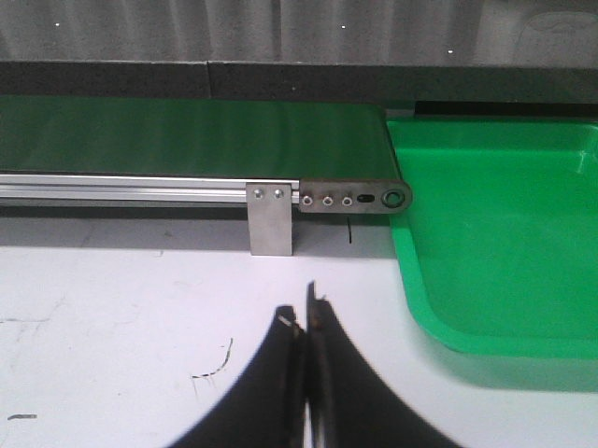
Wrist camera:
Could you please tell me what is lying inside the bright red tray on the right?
The tray on the right is green rather than red, and the part in view looks empty.
Where along the depth axis is pixel column 381, row 286, counting from the camera?
~34.4cm
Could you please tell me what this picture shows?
It shows a white, scuffed surface with a green conveyor-like structure with a metal edge at the back, a bright green tray on the right, and a blurry dark gripper at the bottom.
Has pixel column 264, row 63 got more than 20cm of space between it and the camera? (yes/no)
yes
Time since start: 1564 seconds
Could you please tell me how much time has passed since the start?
1564 seconds have passed since the start.
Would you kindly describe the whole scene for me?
A pale work surface with dark scuff marks fills the foreground, and dark, out-of-focus gripper tips rise from the bottom edge. Behind it is a dark green, flat-topped structure with a metal rail and a bracket, and a bright green tray sits to the right. A dark grey band runs across the top of the view.
